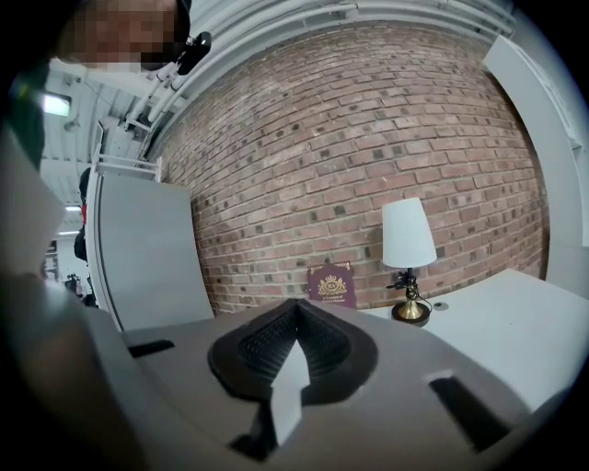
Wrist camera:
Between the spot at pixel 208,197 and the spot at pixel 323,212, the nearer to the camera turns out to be the spot at pixel 323,212.
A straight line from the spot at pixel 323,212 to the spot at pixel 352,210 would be 107 mm long.
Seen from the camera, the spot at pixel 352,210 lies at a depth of 488 mm.
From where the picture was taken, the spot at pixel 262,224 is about 621 mm away.
